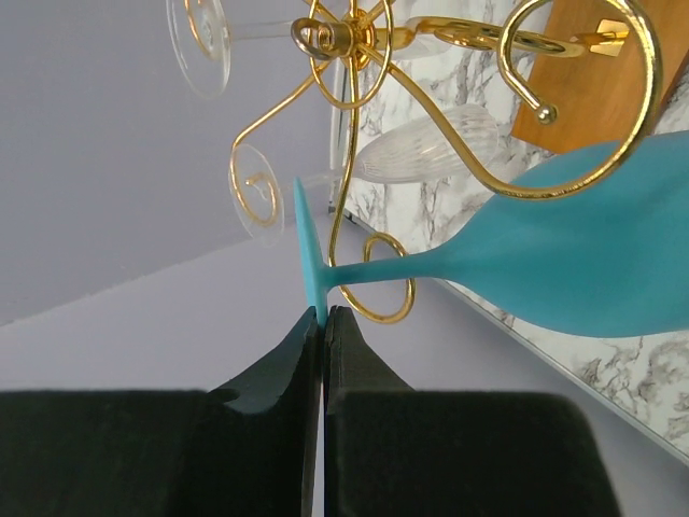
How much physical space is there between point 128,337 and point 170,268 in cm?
14.4

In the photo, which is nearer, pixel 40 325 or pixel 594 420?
pixel 594 420

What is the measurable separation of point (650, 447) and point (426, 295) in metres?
0.33

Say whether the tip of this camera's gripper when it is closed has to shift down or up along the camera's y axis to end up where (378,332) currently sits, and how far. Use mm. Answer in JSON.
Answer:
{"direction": "down", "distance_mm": 77}

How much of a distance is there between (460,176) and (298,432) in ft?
1.74

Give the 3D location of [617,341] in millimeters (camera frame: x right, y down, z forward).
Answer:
(293, 85, 456)

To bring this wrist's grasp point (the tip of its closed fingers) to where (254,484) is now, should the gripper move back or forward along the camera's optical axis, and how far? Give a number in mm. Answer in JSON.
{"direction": "back", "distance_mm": 101}

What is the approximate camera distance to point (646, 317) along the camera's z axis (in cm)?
14.5

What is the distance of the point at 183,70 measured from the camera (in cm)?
52.3

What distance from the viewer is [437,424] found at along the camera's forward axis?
32mm

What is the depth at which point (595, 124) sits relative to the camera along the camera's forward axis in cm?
38.7

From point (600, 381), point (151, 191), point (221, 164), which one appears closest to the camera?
point (600, 381)

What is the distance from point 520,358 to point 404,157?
38.7 centimetres

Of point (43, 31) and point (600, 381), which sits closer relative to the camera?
point (43, 31)

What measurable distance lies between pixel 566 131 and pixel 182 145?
47.2cm

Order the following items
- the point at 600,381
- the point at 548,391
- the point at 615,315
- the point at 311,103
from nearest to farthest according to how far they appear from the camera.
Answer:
the point at 615,315, the point at 600,381, the point at 548,391, the point at 311,103

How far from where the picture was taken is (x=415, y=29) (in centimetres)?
22.5

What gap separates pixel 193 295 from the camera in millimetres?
611

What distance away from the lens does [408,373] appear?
0.54 meters

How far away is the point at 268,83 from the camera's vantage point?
60.8cm

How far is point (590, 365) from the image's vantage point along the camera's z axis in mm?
488

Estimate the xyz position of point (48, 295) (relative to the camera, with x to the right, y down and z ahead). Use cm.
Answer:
(-39.8, 4.2, 55.5)

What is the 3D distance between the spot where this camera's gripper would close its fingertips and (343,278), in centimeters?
1.5

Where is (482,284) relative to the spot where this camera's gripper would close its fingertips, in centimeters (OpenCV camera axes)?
(5.7, -1.1, 0.7)

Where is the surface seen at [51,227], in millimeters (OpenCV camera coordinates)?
(-369, -45, 518)

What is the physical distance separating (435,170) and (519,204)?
17.2 cm

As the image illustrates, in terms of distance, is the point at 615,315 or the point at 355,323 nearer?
the point at 355,323
